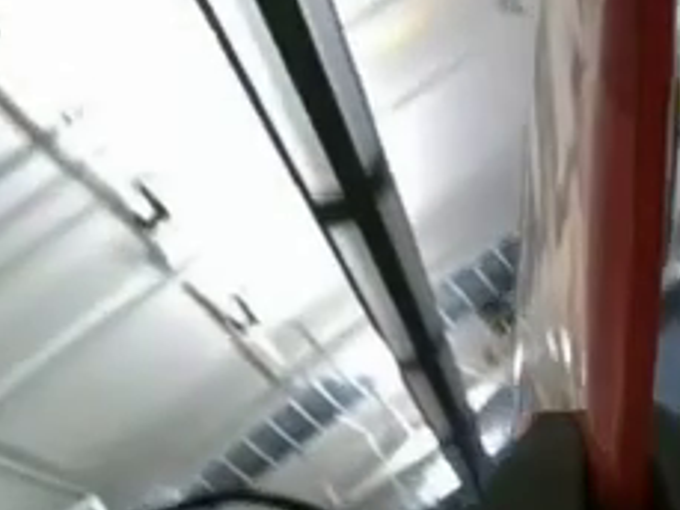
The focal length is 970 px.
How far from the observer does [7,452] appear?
3.701 metres

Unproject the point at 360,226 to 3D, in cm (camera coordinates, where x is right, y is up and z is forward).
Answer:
(5.8, 6.7, 232.2)

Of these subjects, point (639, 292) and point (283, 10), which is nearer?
point (639, 292)

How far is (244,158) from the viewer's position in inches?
128.03

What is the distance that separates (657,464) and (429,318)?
116.97 inches

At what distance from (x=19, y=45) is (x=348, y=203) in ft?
3.038

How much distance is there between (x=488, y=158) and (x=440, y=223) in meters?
0.358

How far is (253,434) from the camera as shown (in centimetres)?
425.6

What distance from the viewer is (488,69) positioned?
3.616 meters

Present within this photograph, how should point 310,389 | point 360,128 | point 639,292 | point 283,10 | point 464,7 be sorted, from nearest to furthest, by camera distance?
point 639,292 < point 283,10 < point 360,128 < point 464,7 < point 310,389

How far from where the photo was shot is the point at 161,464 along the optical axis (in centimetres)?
432.8

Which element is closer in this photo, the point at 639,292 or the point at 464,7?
the point at 639,292

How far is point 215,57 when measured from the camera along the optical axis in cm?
287.0

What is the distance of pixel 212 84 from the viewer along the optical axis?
115.72 inches

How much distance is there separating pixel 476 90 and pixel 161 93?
1333 millimetres

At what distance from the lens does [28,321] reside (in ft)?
10.705

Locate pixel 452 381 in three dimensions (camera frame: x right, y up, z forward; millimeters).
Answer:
(432, -475, 3591)

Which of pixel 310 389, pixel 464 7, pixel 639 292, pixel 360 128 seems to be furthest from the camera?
pixel 310 389

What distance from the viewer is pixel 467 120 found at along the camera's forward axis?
3.775 m

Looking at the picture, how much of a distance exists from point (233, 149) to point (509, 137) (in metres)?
1.347

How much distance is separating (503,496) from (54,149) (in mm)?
2844

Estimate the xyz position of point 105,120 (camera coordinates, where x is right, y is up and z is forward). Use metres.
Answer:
(-0.637, 0.374, 2.819)

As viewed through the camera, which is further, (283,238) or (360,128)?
(283,238)
